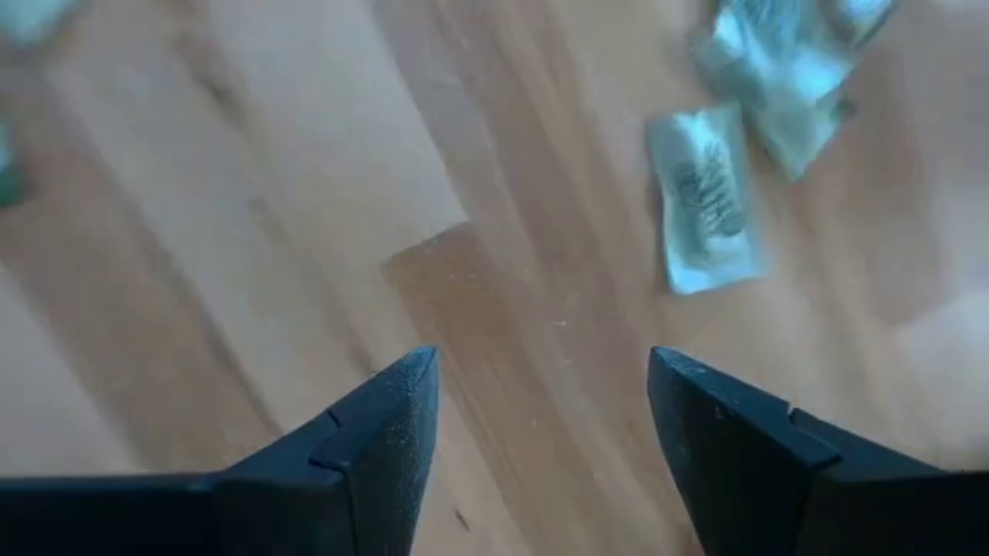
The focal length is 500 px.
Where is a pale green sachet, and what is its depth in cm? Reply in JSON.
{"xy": [713, 241], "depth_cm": 17.7}
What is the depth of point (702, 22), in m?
0.168
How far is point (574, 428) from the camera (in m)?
0.183
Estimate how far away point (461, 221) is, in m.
0.166
